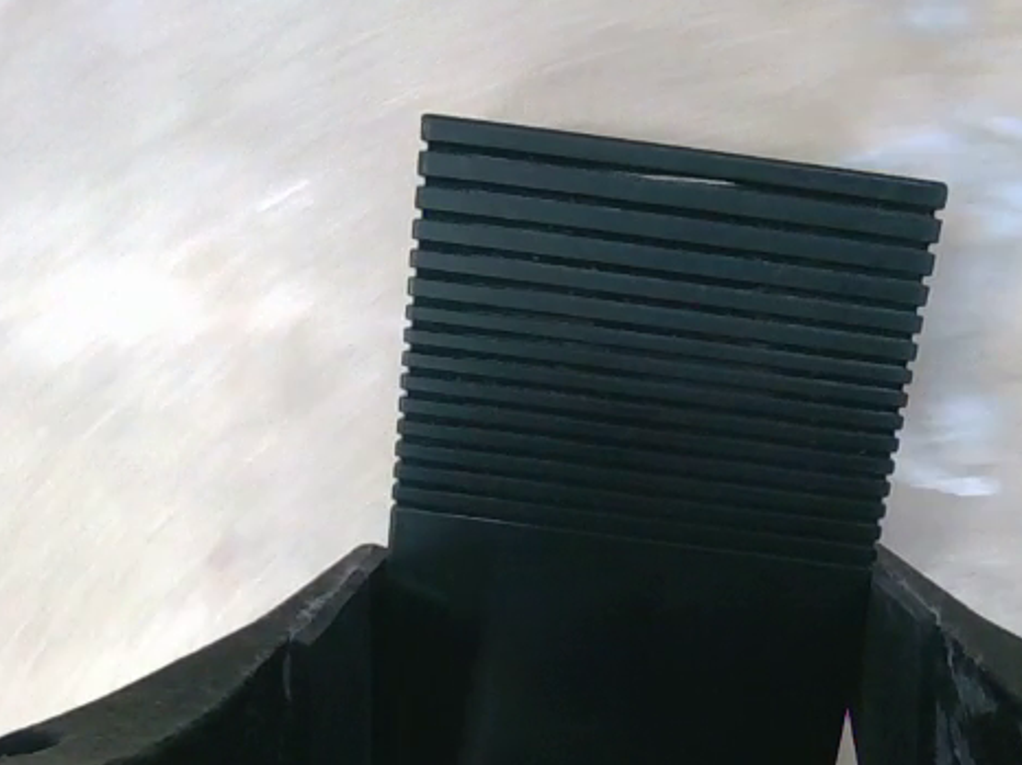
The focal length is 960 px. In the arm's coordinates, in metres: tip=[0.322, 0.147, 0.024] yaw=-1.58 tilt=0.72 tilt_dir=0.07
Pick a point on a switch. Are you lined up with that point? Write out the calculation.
Switch: at (659, 340)
Spot straight below the gripper: (617, 631)
Error right in the picture ≈ 0.008 m
Error up in the picture ≈ 0.045 m
Picture right, in the arm's axes = (cos(yaw), sin(yaw)) = (cos(-1.58), sin(-1.58)) = (-0.009, -1.000)
Picture up, in the arm's axes = (-sin(yaw), cos(yaw)) = (1.000, -0.009)
Move = error right × picture right + error up × picture up = 0.008 × (-0.009, -1.000) + 0.045 × (1.000, -0.009) = (0.045, -0.008) m
Goal = tip + move = (0.322, 0.147) + (0.045, -0.008) = (0.367, 0.139) m
Distance to move = √(0.045² + (-0.008)²) = 0.046 m
Lined up (within 0.02 m)? 0.046 ≥ 0.02, so no
